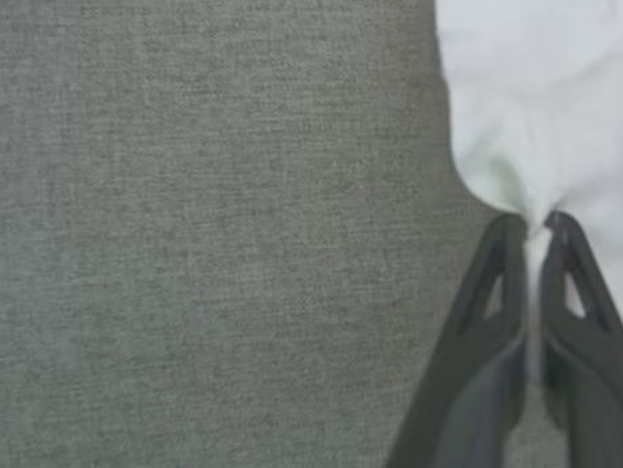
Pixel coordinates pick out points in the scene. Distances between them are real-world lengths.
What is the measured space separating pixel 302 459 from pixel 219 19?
10.9 cm

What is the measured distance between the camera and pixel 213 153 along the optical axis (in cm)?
17.0

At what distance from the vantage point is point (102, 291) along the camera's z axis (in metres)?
0.169

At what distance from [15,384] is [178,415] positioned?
0.035 metres

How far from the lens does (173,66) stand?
171mm

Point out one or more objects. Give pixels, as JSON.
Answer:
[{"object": "white sleeve", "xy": [562, 66]}]

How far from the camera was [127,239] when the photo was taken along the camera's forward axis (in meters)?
0.169

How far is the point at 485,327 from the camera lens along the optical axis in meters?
0.079

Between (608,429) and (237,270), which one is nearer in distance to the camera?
(608,429)

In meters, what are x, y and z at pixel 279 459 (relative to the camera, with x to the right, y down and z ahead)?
(-0.007, 0.053, 0.167)

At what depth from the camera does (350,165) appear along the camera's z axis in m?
0.168

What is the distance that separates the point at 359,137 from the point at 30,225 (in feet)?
0.251

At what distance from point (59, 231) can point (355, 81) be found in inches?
3.00

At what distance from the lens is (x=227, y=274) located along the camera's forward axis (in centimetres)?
16.8

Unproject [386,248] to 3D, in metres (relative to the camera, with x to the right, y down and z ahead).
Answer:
(0.019, 0.004, 0.167)

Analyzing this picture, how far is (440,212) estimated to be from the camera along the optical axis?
0.167m
